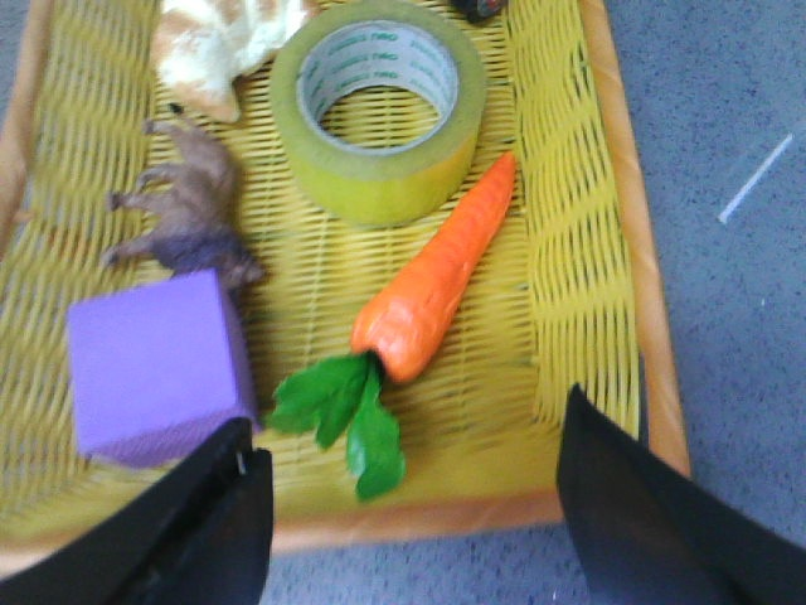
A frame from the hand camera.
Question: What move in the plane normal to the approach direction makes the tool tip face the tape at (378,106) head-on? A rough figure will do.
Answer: It needs 2 centimeters to the left and 4 centimeters up.

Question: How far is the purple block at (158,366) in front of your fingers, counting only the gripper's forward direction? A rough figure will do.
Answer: Around 12 centimeters to go.

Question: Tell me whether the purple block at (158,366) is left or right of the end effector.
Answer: From what I can see, left.

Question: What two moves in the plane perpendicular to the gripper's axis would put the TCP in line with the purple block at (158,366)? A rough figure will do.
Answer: To center the purple block at (158,366) on the tool axis, the gripper moves 10 centimeters to the left and 4 centimeters down.

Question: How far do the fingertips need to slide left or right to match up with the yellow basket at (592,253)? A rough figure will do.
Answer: Estimate: 9 centimeters to the right.

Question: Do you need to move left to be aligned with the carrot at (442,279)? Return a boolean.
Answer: false

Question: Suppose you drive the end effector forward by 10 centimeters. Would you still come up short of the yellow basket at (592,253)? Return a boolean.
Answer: true

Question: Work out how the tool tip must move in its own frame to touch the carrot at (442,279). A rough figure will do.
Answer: The hand-frame displacement from the fingertips to the carrot at (442,279) is 2 centimeters to the right, 3 centimeters down and 18 centimeters forward.

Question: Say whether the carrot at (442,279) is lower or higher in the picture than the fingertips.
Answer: In the picture, the carrot at (442,279) appears higher than the fingertips.

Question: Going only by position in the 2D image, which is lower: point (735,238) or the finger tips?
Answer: The finger tips are lower in the 2D image.

